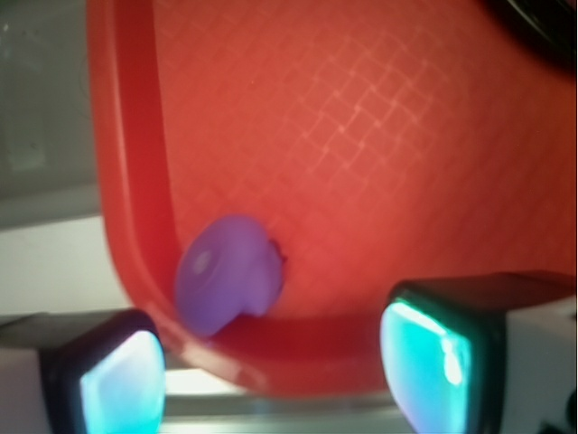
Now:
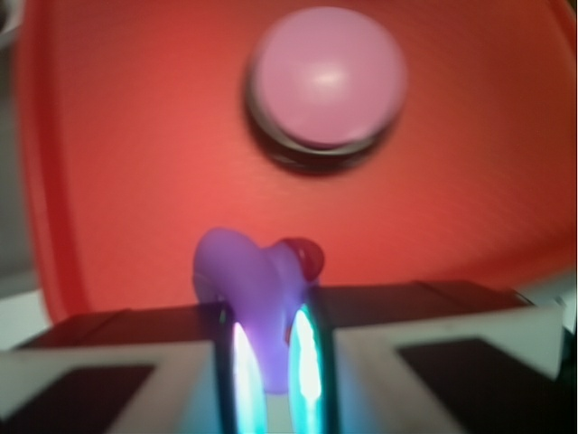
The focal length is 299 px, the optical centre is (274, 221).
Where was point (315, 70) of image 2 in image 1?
out of view
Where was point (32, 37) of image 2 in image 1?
out of view
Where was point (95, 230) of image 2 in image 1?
[198, 123]
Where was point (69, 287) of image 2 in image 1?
[149, 213]
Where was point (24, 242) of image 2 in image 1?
[81, 140]
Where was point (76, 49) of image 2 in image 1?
out of view
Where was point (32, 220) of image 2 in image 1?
[97, 87]
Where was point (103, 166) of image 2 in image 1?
[221, 18]
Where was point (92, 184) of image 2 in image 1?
[200, 47]
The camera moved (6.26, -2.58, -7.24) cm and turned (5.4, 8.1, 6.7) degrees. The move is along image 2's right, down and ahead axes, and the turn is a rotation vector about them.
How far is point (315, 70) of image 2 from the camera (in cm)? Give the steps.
Same point in image 1: out of view, so can't triangulate
Estimated depth ~ 14.8 cm
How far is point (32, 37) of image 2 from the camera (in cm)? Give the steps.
Same point in image 1: out of view, so can't triangulate
Estimated depth ~ 17.2 cm
